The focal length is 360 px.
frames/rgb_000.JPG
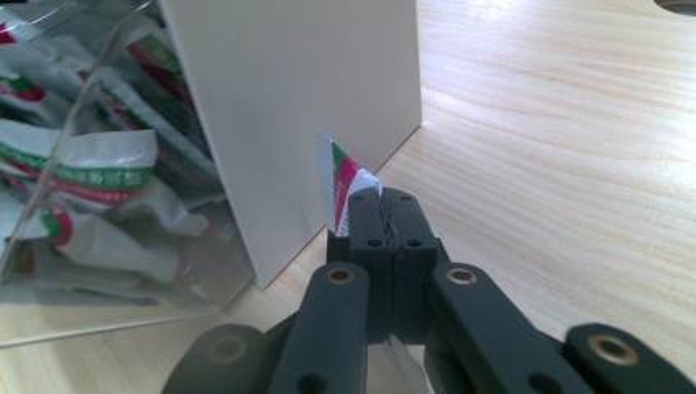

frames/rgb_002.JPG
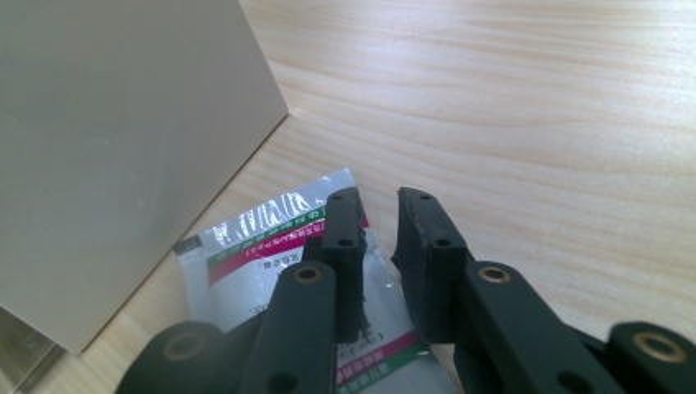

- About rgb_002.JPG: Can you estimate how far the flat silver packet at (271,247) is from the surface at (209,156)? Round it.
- 2 in
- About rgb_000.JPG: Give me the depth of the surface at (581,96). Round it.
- About 8 in.
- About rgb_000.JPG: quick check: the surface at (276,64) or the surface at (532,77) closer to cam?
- Going with the surface at (276,64).
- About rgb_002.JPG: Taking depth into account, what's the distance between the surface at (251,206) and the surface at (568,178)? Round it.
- Approximately 4 in.
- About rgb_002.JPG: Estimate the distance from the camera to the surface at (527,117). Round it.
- That's 5 in.
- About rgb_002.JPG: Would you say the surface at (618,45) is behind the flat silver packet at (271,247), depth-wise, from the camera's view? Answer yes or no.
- yes
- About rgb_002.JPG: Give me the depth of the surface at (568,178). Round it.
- The depth is 5 in.
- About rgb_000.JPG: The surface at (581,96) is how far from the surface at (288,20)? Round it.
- Around 7 in, point to point.
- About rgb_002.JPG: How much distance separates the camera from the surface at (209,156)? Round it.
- It's 5 in away.
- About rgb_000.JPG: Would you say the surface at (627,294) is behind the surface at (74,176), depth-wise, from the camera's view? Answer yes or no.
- yes
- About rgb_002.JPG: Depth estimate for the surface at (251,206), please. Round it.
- Roughly 6 in from the viewpoint.
